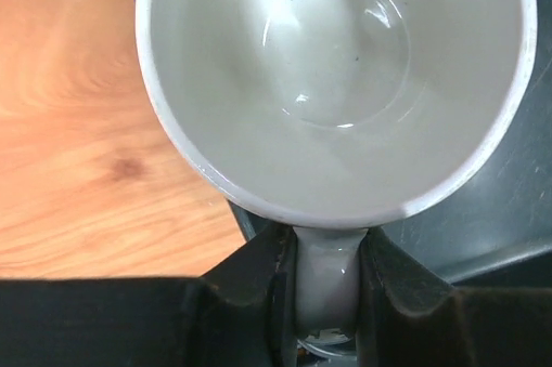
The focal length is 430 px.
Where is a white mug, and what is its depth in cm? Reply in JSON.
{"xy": [335, 50], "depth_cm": 14.7}
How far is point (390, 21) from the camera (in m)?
0.138
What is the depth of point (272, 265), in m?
0.090
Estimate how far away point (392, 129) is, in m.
0.130
